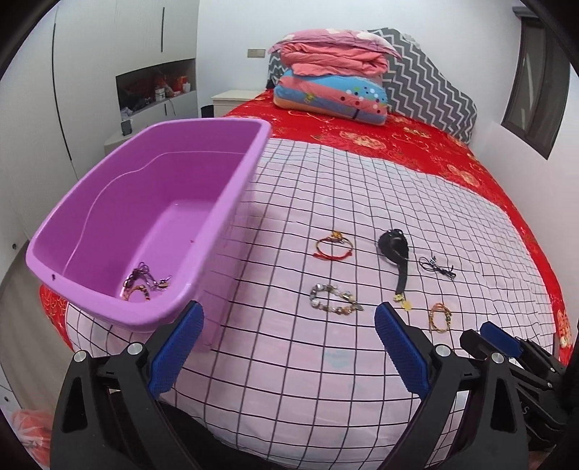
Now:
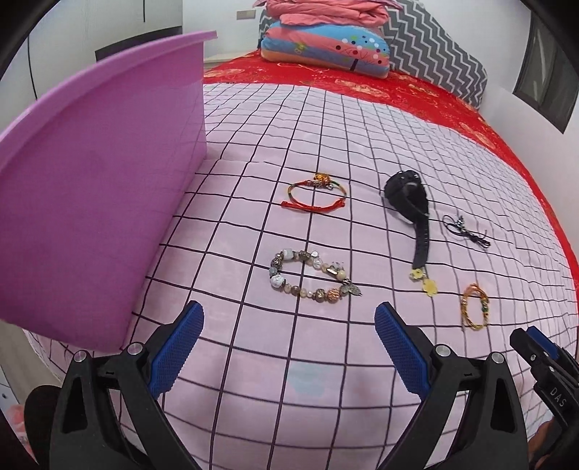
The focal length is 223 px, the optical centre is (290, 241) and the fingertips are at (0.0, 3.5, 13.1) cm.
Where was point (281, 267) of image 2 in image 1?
[316, 295]
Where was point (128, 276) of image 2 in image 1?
[216, 300]
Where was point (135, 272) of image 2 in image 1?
[220, 297]
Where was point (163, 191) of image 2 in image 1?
[231, 241]
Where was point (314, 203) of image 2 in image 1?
[333, 254]
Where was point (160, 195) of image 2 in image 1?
[229, 244]
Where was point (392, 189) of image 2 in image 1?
[383, 243]
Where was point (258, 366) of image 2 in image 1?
[307, 351]
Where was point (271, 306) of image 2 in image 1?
[313, 317]
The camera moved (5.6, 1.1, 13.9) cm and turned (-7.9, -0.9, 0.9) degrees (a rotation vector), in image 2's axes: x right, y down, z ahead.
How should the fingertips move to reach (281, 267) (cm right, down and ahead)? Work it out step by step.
Match in image 1: (316, 295)
Lens distortion: small
Without the rotation = (316, 295) rotated by (7.9, 0.9, -0.9) degrees = (320, 263)
Parallax in x = 320 - 281 = 39 px
Pixels from centre = 320 - 290 = 30 px
Depth = (focal length * move right - pixels from centre * move ahead) / parallax = (223 * 5.6 - 30 * 13.9) / 39 = (1248.8 - 417) / 39 = 831.8 / 39 = 21.3 cm
Right of the camera = (x - centre x) * depth / focal length = (281 - 290) * 21.3 / 223 = -0.9 cm
Down from the camera = (y - centre y) * depth / focal length = (267 - 241) * 21.3 / 223 = 2.5 cm
Offset = (right, down, depth) - fingertips = (-0.9, 2.5, 21.3) - (0.0, 3.5, 13.1) = (-0.9, -1.0, 8.2) cm
Between the fingers? no
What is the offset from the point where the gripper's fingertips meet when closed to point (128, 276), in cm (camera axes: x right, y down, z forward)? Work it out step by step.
Match in image 1: (216, 300)
Lens distortion: too large to triangulate
Depth by eye ~ 15.3 cm
Right of the camera ~ -13.9 cm
Down from the camera ~ 3.0 cm
Offset = (right, down, depth) - fingertips = (-13.9, 3.0, 15.3) - (0.0, 3.5, 13.1) = (-13.9, -0.5, 2.2) cm
Between the fingers? no
